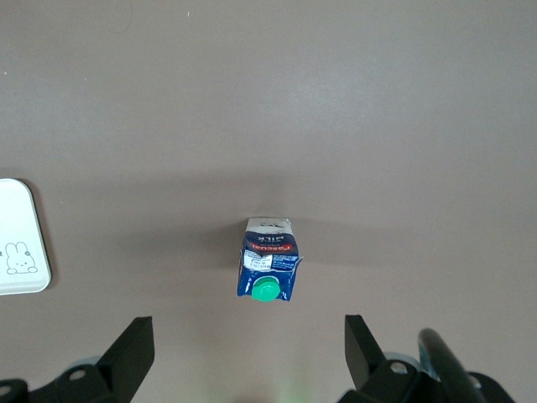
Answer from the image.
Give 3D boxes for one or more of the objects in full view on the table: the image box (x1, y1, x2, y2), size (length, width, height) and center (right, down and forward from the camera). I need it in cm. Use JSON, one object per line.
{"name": "blue milk carton", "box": [237, 217, 301, 302], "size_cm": [7.2, 6.5, 20.8], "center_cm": [0.0, 6.9, 48.8]}

